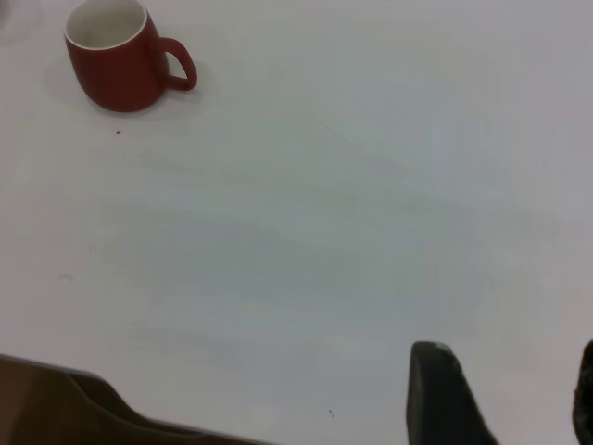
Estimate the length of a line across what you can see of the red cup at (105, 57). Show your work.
Physical span ≈ 9.0 cm
Endpoints: (74, 70), (158, 37)
Span in pixels = √((158 - 74)² + (70 - 37)²) = 90 px
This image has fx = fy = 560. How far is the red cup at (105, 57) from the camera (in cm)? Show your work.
Depth = focal length · physical span / span in pixels = 560 · 9.0 / 90 = 56.0 cm
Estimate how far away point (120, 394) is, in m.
0.456
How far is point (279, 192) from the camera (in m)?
0.544
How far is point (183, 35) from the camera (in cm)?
65.0
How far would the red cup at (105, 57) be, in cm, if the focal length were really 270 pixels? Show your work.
Depth = focal length · physical span / span in pixels = 270 · 9.0 / 90 = 27.0 cm
